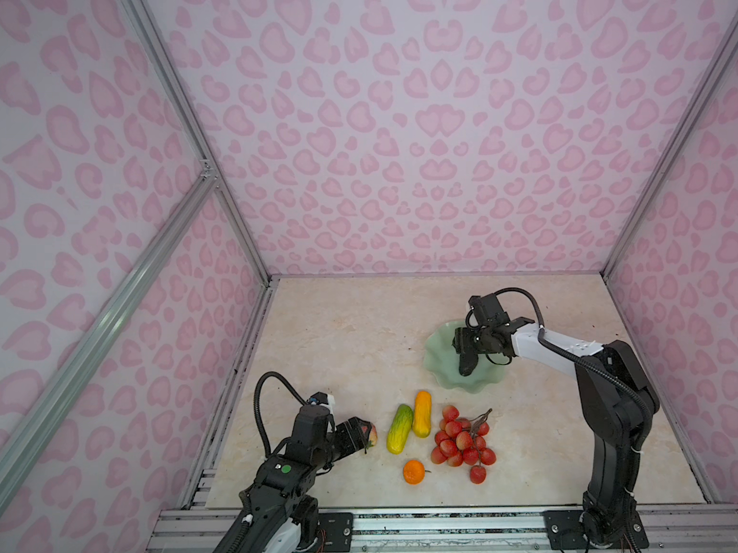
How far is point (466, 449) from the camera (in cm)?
80.7
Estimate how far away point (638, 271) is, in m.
1.120
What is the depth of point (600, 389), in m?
0.517
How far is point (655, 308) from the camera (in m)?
1.048
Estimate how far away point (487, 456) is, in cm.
80.8
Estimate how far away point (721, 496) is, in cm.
82.8
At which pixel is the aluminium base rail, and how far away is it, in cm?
(719, 535), 74.0 cm
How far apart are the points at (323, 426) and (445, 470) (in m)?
0.329
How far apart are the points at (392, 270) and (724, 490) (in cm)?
105.8
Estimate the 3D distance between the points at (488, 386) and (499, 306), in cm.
27.5
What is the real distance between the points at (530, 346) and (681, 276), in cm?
58.3
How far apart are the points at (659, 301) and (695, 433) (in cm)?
35.7
